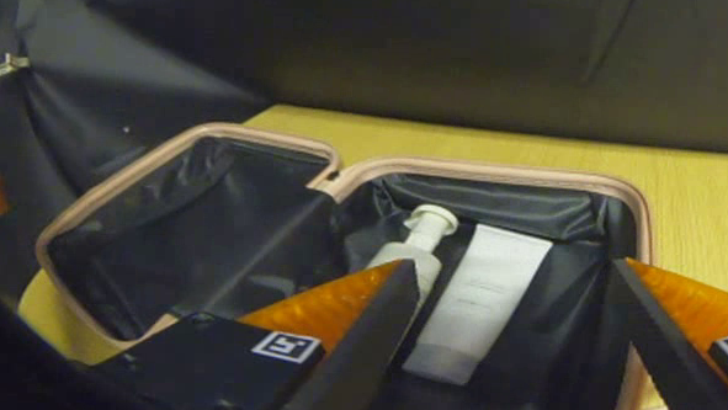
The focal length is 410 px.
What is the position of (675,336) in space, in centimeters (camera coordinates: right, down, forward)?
(7.5, 4.6, 7.5)

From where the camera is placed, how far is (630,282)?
0.366 ft

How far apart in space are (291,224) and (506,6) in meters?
0.25

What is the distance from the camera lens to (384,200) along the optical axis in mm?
345

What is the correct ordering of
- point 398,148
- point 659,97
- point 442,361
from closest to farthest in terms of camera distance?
point 442,361 → point 659,97 → point 398,148

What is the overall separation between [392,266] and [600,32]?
0.25 metres

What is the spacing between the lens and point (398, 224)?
334mm

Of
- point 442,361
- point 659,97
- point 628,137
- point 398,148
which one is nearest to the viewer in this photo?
point 442,361

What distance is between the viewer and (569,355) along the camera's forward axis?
19.8cm

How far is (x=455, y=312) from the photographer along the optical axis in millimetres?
246

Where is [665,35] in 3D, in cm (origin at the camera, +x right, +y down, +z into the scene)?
(21.7, -14.0, 19.8)

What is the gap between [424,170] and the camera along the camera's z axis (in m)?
0.32

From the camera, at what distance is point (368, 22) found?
1.054 ft

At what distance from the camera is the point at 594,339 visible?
18.9cm

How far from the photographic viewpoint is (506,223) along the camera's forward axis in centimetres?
28.6

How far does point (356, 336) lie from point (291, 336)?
1.9 cm

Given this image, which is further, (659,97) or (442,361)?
(659,97)

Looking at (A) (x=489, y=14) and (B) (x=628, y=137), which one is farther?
(B) (x=628, y=137)

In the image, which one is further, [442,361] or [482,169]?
[482,169]

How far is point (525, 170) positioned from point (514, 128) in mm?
127

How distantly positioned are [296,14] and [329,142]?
0.564ft

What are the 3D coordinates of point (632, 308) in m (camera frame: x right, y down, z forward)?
(0.085, 0.045, 0.106)

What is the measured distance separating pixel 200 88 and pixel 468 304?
0.41 meters
